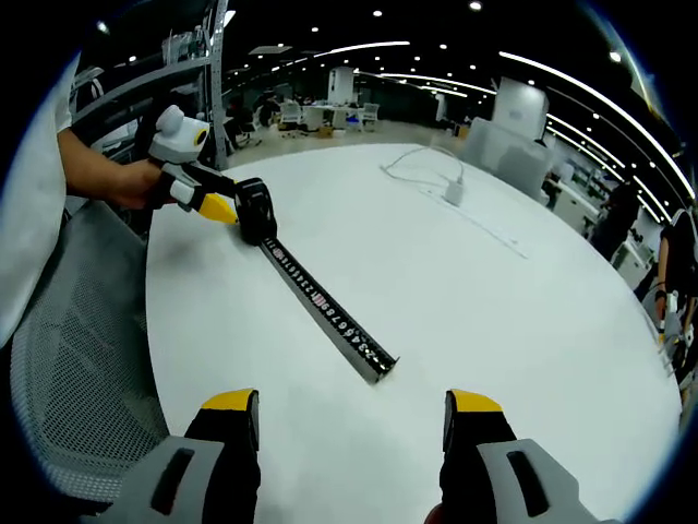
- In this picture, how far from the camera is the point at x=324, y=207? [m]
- The point at x=324, y=207 sits about 0.384m away.
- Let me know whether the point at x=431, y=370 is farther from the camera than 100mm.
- yes
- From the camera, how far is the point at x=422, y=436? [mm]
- It's about 153mm away.
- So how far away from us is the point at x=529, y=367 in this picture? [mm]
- Roughly 195mm from the viewpoint.
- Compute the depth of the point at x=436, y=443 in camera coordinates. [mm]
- Estimated at 147mm.
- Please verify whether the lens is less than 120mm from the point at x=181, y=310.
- no
